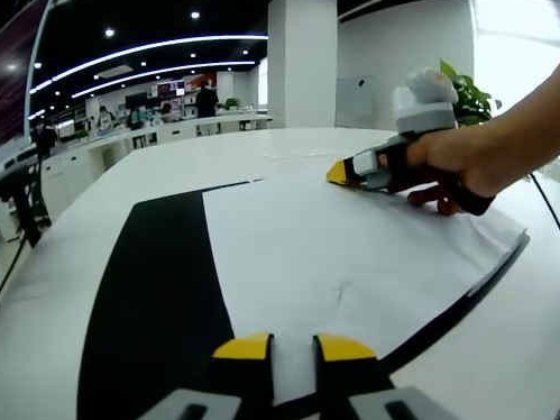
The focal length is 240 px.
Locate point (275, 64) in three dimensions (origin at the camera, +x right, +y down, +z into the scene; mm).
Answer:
(-82, -1877, 2634)

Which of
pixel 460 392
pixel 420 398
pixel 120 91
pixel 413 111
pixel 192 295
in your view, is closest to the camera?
pixel 420 398

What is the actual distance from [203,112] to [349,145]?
4132 millimetres

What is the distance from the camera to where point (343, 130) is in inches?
41.21

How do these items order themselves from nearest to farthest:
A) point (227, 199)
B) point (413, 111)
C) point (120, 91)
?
point (413, 111), point (227, 199), point (120, 91)

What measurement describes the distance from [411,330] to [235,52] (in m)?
7.092

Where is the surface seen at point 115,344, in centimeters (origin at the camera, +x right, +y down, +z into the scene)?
(-10.8, 8.2, 10.5)

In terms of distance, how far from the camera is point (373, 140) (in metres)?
0.789

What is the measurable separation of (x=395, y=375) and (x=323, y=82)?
3.146m

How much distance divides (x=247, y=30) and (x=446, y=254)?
5.612 meters

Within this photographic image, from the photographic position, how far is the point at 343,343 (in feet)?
0.314

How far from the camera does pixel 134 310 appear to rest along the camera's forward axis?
0.439 ft

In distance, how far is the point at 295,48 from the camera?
2.362 meters

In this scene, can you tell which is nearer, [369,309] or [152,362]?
[152,362]

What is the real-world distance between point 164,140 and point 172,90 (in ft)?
9.847

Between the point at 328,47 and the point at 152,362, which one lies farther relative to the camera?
the point at 328,47

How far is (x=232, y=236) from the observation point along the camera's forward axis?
217 mm

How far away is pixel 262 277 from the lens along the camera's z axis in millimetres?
164

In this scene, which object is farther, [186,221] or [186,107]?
[186,107]

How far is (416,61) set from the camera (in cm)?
210.3

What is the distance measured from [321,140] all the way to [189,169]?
44.6 cm

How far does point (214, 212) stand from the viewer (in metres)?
0.266

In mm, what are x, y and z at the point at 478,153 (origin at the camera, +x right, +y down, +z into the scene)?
(173, -55, 150)
